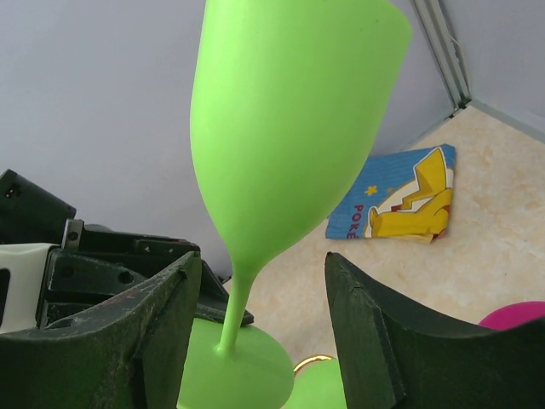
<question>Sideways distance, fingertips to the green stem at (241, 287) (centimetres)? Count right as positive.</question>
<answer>-1.1</answer>
